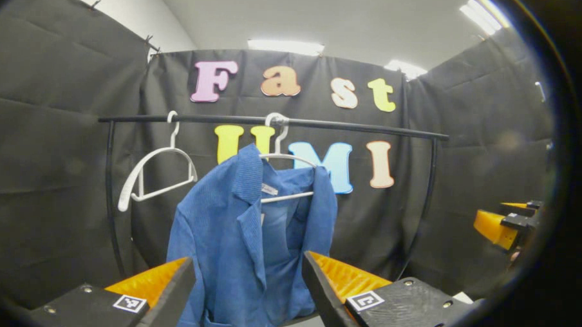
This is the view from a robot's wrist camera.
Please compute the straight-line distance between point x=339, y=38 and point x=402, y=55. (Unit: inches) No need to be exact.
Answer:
49 in
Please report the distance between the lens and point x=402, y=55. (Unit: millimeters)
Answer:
2735 mm
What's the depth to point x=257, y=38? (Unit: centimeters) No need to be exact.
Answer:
268 cm
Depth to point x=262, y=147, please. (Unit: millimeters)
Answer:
1088 mm
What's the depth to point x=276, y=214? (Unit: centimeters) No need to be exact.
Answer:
41 cm
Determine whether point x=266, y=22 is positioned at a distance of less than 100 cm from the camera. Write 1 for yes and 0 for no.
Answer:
0
